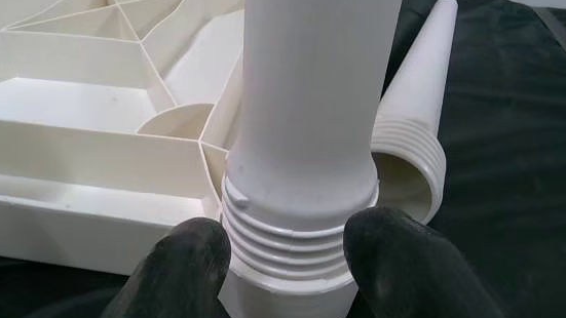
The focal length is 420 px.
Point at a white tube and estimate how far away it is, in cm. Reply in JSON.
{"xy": [323, 3], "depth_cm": 8.2}
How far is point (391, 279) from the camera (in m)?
0.078
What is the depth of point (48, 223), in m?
0.150
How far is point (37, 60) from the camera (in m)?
0.285
